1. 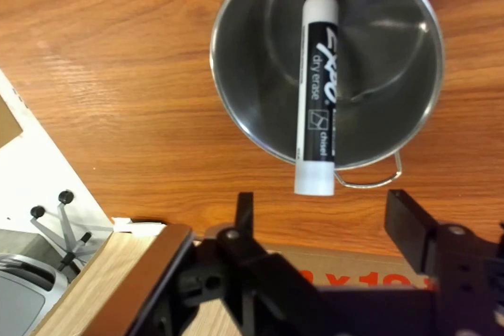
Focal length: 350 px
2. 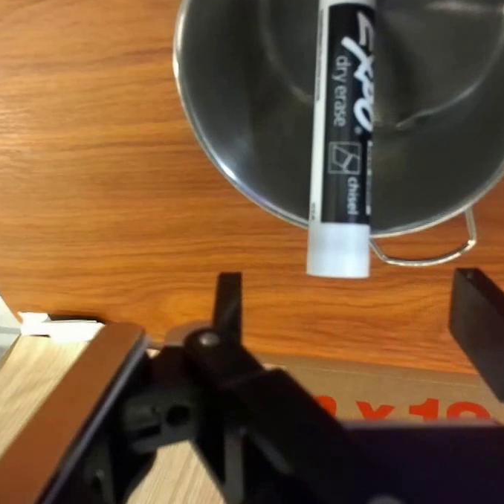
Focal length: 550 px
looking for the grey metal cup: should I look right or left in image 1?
Right

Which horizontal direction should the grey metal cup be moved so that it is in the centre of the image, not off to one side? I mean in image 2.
Left

